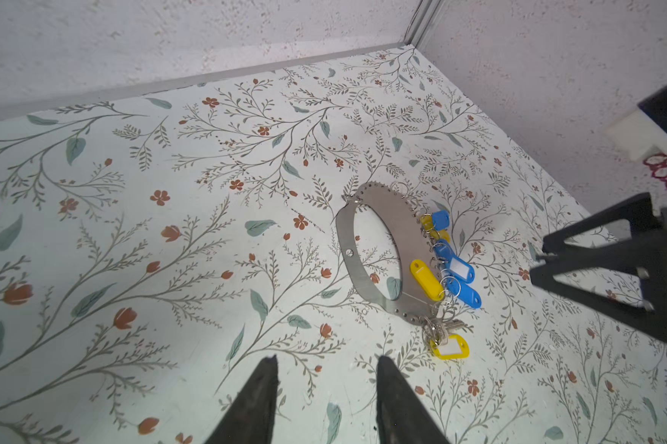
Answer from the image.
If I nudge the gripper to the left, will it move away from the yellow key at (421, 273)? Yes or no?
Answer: yes
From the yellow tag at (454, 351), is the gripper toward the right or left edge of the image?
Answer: left
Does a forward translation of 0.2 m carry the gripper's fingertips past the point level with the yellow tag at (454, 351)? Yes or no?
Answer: yes
